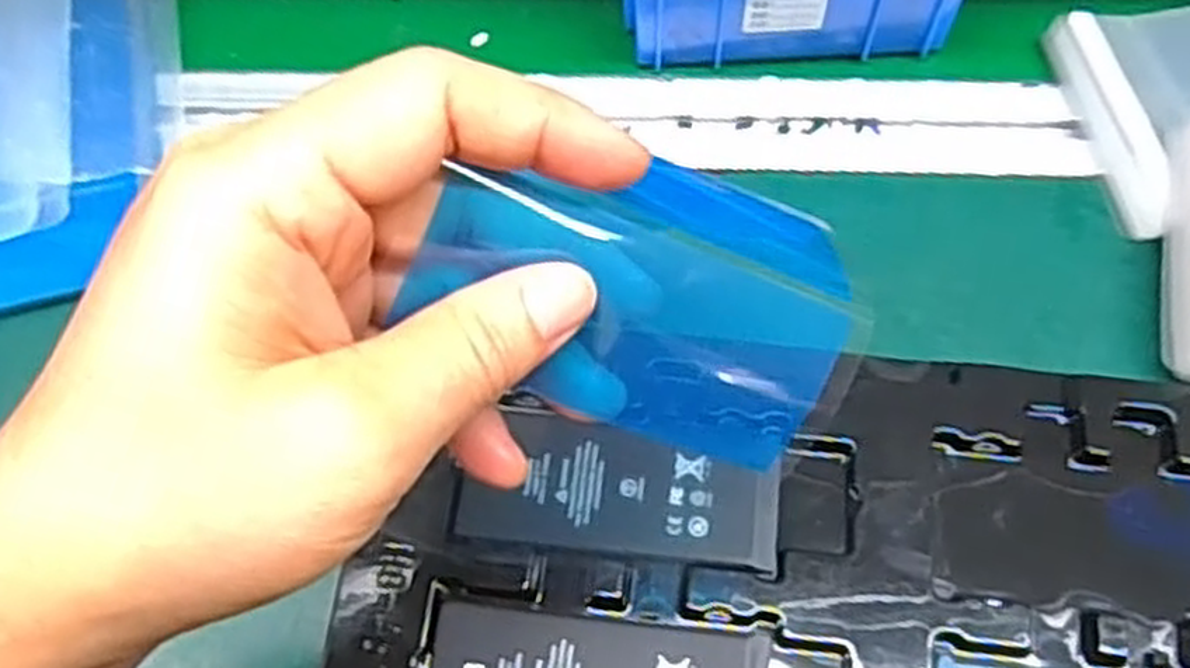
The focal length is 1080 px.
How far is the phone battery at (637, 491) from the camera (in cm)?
33.9
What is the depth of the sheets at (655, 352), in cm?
22.2
